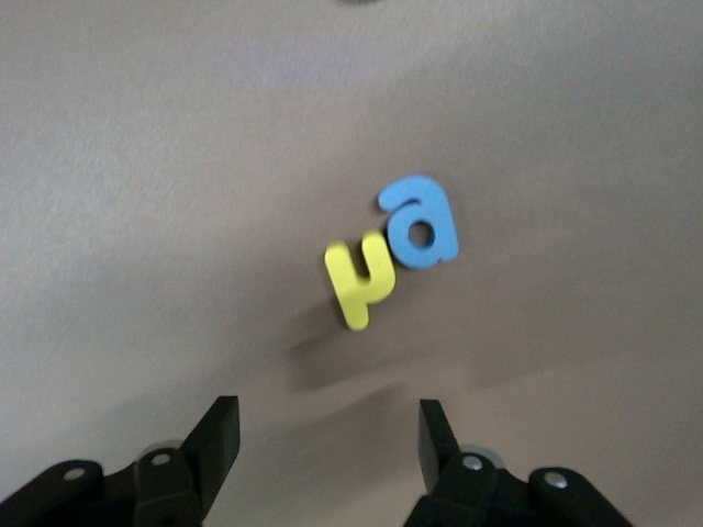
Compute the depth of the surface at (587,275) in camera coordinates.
roughly 16.6 centimetres
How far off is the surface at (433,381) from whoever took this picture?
roughly 18.1 centimetres
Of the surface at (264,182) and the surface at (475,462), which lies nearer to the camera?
the surface at (475,462)
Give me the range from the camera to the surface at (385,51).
roughly 14.4 centimetres
